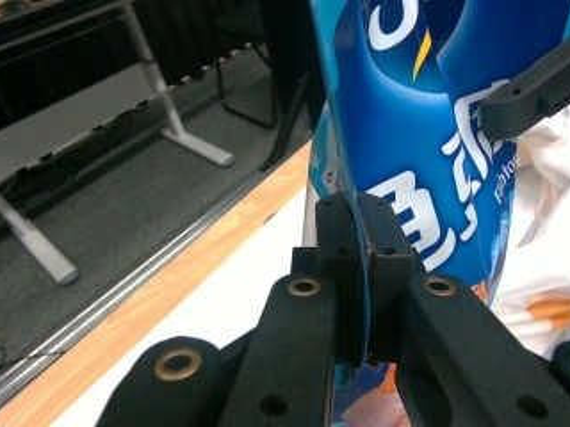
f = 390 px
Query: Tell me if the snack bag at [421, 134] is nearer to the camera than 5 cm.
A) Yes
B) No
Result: B
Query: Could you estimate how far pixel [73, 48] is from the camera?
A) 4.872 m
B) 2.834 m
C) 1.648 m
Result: C
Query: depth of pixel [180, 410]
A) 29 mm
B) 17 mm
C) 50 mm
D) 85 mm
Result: C
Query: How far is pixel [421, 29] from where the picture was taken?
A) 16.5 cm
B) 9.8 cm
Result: B
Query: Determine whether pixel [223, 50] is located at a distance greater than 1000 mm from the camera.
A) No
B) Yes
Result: B
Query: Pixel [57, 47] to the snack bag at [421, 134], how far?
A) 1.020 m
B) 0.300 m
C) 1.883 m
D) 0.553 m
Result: C
